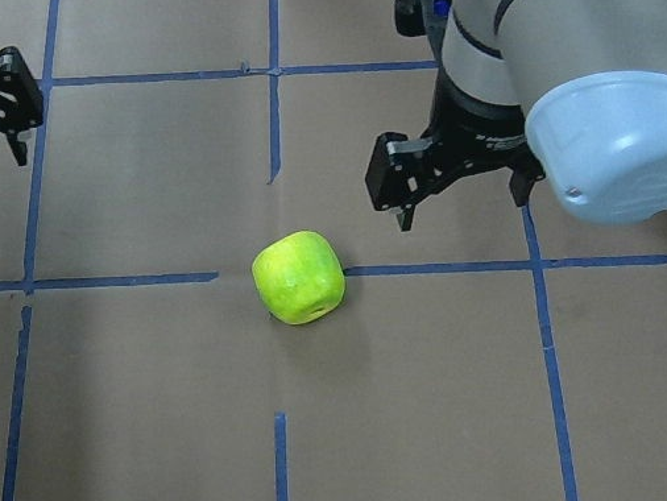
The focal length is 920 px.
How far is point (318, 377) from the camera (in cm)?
83.7
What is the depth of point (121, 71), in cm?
99.0
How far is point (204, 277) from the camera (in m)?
0.89
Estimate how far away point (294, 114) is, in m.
0.96
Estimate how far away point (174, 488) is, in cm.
80.2
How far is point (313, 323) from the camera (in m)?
0.86
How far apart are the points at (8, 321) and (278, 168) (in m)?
0.31
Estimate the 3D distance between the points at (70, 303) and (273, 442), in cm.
24.0
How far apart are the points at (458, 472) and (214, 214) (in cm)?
33.9
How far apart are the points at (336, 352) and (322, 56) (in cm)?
33.9
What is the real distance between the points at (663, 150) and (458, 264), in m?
0.49
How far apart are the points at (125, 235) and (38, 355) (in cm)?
14.4
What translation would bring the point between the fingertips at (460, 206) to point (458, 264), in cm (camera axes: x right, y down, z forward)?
3.3, 4.1, 16.0
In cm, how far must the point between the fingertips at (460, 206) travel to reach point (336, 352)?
19.9
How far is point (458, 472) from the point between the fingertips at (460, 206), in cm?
23.9
